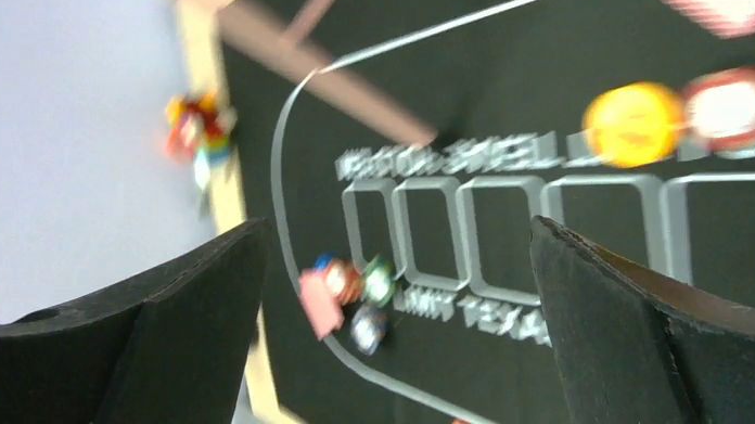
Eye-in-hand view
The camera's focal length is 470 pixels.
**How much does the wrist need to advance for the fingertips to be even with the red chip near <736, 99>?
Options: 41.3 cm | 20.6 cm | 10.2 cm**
10.2 cm

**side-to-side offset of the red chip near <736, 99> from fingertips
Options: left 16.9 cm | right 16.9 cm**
right 16.9 cm

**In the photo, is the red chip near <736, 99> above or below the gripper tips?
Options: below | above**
above

